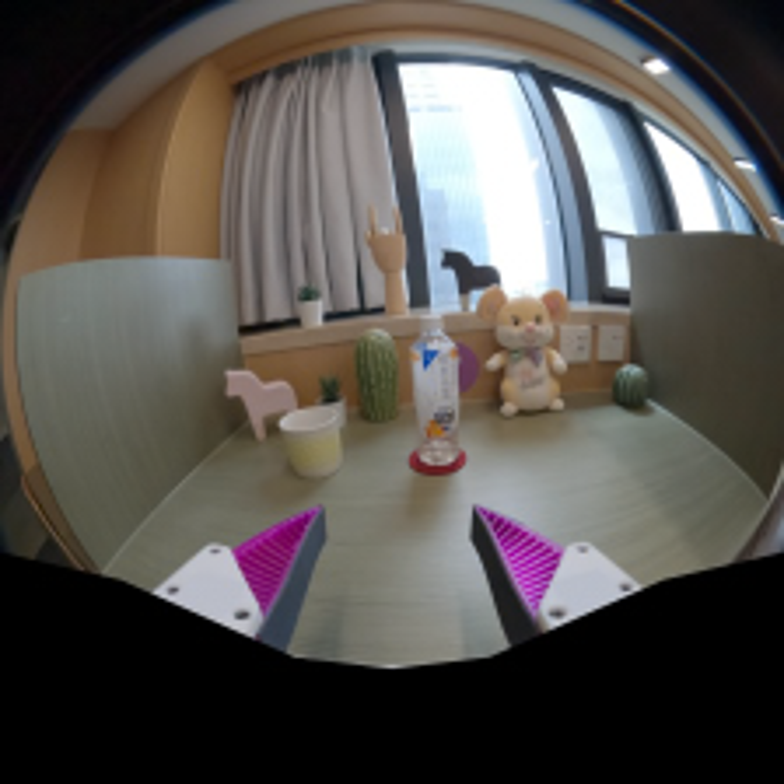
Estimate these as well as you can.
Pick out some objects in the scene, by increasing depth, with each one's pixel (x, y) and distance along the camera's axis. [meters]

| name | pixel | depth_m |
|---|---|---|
| clear plastic bottle | [432, 358] | 0.390 |
| yellow white cup | [313, 446] | 0.422 |
| green round cactus | [631, 383] | 0.505 |
| mouse plush toy | [530, 365] | 0.558 |
| pink horse figurine | [260, 400] | 0.576 |
| green round cactus | [376, 358] | 0.584 |
| small potted plant | [330, 397] | 0.610 |
| small potted plant | [309, 299] | 0.655 |
| black horse figurine | [470, 278] | 0.661 |
| purple round disc | [470, 365] | 0.665 |
| wooden hand model | [390, 250] | 0.681 |
| gray curtain | [306, 162] | 0.784 |

